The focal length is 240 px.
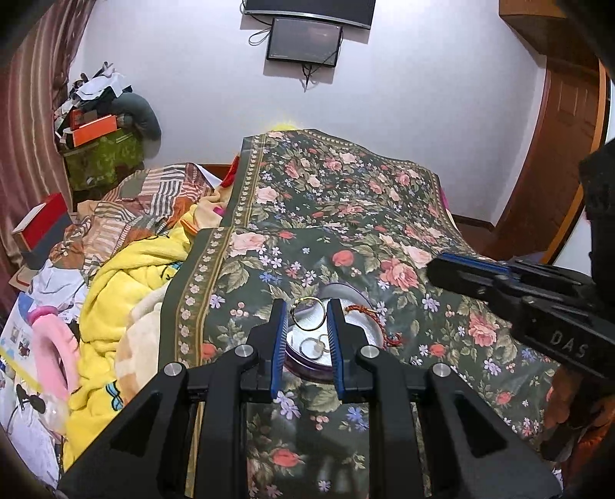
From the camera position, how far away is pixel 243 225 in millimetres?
466

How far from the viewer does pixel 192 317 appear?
8.54 inches

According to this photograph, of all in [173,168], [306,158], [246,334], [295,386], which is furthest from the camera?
[173,168]

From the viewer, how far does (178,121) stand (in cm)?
120.5

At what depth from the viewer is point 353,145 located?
79.7cm

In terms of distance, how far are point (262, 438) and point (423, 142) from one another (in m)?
1.80

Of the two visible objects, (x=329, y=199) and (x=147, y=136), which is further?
(x=147, y=136)

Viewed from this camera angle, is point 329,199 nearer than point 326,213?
No

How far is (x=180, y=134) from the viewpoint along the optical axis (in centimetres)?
126.6

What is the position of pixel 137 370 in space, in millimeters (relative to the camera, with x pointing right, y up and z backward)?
(-187, -135, -181)

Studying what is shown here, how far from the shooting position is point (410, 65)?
107.4 cm

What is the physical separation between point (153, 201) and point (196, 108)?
0.84 m

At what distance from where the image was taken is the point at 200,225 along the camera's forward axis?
1.553 feet

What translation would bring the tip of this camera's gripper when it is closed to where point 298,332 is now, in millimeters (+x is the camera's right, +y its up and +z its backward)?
(-10, -43, -77)

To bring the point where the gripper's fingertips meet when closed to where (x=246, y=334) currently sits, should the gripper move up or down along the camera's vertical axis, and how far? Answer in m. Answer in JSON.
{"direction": "down", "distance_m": 0.050}

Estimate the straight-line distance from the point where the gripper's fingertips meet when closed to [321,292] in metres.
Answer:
0.11

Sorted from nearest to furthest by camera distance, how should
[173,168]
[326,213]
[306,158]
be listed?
1. [326,213]
2. [306,158]
3. [173,168]

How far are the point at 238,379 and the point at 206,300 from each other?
0.19m

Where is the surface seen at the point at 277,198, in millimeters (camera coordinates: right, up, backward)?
(-71, 113, -530)

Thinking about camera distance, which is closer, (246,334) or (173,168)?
(246,334)

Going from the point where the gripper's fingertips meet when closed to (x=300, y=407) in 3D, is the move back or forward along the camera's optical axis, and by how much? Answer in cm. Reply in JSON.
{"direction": "forward", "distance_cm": 3.6}

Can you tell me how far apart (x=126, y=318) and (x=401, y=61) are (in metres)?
1.73

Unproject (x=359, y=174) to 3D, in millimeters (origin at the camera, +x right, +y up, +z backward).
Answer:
(162, 235, -718)

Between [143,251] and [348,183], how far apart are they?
539mm

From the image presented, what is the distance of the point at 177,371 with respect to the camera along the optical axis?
6.3 centimetres

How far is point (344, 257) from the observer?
30.4 centimetres

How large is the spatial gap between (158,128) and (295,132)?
3.610ft
